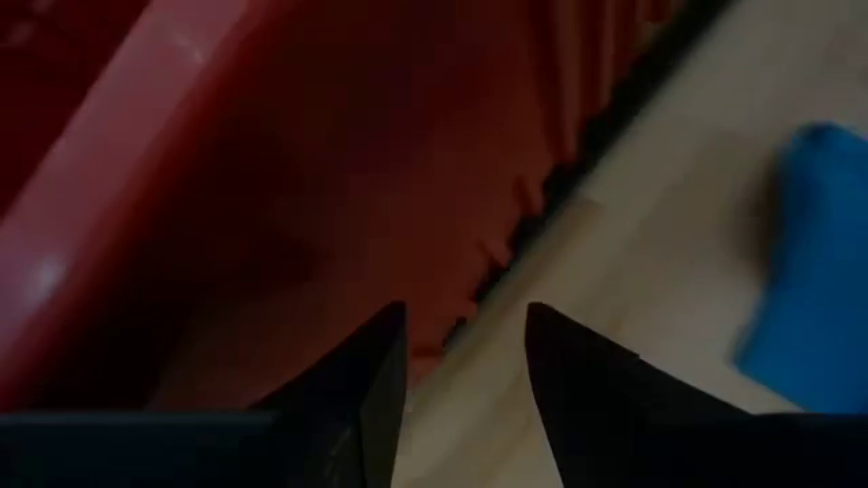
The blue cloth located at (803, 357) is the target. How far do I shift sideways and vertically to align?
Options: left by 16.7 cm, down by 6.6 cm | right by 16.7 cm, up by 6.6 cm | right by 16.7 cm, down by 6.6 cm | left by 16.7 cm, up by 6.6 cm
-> right by 16.7 cm, down by 6.6 cm
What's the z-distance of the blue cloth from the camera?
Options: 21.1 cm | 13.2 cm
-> 21.1 cm
